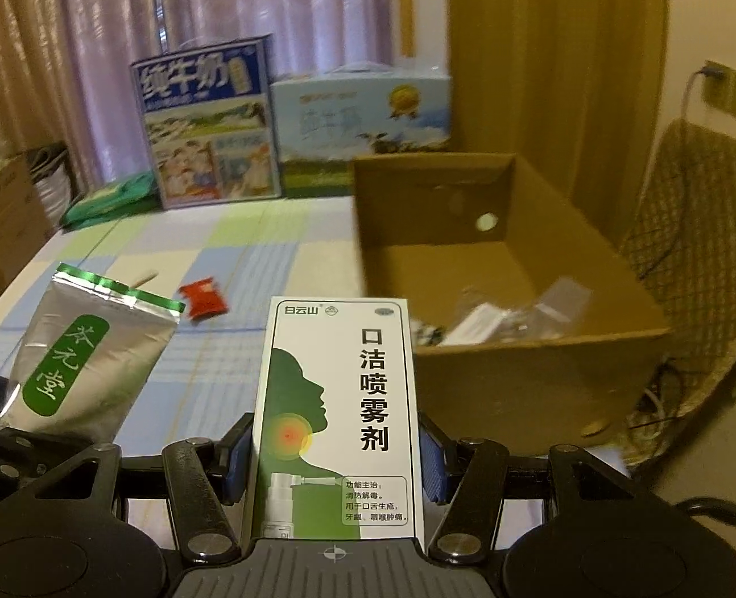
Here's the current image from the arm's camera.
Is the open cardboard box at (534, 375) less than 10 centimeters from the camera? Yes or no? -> no
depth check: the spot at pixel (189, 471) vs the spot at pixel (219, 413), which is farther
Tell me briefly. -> The spot at pixel (219, 413) is the farther one.
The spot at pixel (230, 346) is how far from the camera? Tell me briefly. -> That's 42.8 centimeters.
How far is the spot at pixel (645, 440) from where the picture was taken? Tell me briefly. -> Around 64.0 centimeters.
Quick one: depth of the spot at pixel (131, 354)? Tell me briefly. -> 17.8 centimeters.
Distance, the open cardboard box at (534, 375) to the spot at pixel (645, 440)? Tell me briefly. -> 61.1 centimeters
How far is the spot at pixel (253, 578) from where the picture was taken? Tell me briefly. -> 4.7 centimeters.
